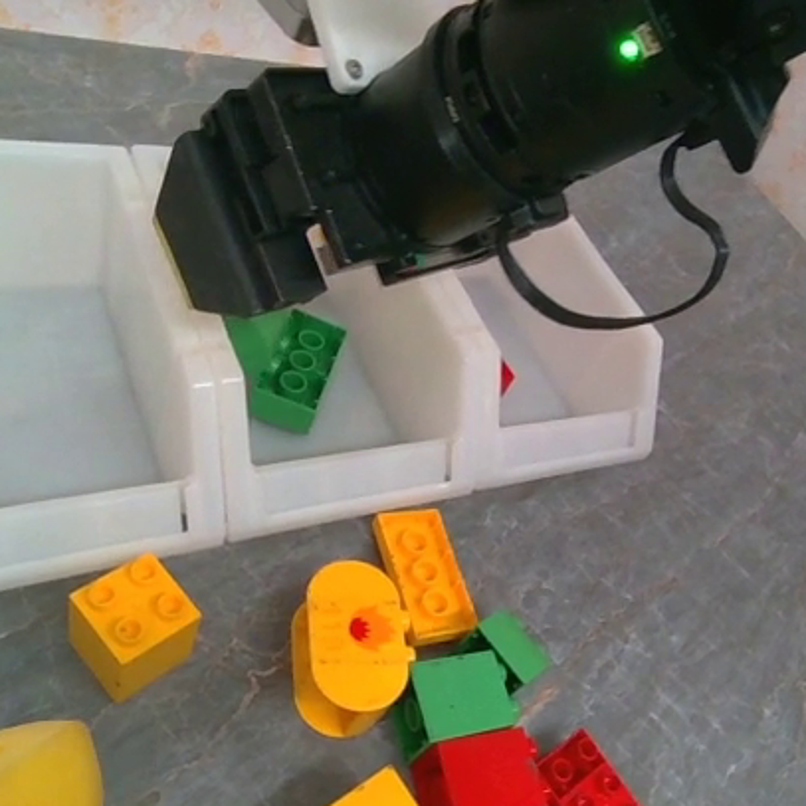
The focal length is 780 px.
Query: How much distance separates the camera from the orange-yellow brick @ [131, 620]?
Result: Looks like 26.4 cm.
Query: In the direction the gripper is pointing, how far off is the green lego @ [458, 696]?
Result: It's 16.6 cm.
Query: Do we move right or left to line up with the green brick @ [502, 634]?
Result: Going by the photo, right.
Query: Work out how far left or right the green lego @ [458, 696] is from the claw.
Result: I'd say 0.6 cm left.
Query: How far does the arm still need to advance before the fingertips are even with the green brick @ [502, 634]?
Result: 19.8 cm along the approach axis.
Query: Should the hand be moved left or right to match up with the orange-yellow brick @ [131, 620]?
Result: Left, I think.
